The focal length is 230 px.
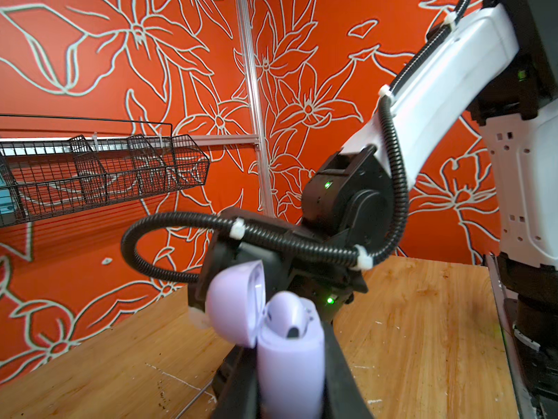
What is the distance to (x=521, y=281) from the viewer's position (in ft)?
1.054

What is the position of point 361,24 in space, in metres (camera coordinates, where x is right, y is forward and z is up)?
(0.242, 0.663, 0.507)

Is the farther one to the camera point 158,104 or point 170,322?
point 158,104

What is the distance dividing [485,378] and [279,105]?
87.6cm

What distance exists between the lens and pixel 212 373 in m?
0.397

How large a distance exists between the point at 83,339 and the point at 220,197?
1.607ft

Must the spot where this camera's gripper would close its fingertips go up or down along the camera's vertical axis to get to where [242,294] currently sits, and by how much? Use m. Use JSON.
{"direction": "up", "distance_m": 0.024}

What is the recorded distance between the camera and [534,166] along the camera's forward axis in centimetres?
25.0

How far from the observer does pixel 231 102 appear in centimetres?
86.8

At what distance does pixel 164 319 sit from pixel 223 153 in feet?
1.711

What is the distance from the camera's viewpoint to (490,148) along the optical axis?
283 millimetres

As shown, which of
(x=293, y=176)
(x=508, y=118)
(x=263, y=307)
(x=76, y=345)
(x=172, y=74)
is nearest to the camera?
(x=263, y=307)

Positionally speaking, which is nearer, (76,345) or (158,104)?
(76,345)

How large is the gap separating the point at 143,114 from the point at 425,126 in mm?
675

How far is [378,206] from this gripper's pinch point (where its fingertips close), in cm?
11.4

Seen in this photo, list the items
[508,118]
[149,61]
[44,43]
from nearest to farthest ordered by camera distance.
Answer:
[508,118], [44,43], [149,61]

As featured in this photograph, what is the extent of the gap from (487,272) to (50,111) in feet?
3.308

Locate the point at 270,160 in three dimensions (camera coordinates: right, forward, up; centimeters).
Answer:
(-3.3, 98.6, 19.3)

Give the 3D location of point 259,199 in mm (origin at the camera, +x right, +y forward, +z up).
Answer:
(-80, 1009, 42)

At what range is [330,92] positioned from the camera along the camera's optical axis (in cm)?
76.4

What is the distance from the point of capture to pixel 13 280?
1.547ft

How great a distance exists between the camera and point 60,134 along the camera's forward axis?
50.6 cm

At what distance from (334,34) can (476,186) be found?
0.584m

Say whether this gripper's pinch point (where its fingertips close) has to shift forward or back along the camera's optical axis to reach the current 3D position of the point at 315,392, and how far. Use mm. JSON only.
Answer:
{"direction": "back", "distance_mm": 31}

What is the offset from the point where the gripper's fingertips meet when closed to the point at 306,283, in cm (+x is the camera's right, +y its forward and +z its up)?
(1.9, 9.1, -0.6)

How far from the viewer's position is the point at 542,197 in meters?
0.260

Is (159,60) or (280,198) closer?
(159,60)
